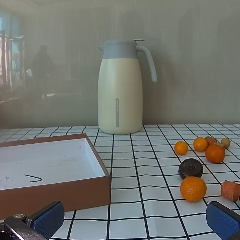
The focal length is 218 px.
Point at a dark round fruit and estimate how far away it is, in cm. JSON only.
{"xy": [190, 168], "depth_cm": 36.6}
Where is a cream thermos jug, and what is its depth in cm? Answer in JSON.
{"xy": [120, 89], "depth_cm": 57.5}
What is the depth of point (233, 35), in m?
0.661
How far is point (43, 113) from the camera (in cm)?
72.0
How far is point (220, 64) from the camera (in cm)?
69.9
